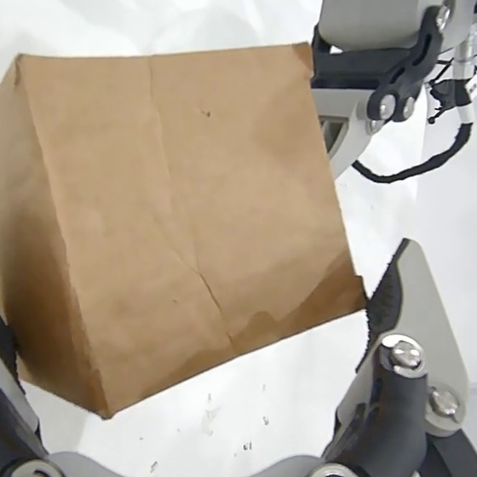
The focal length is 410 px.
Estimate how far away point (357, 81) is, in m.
0.14
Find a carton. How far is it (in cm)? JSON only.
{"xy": [164, 216], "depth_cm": 9.6}
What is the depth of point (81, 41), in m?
0.20
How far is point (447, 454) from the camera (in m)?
0.07
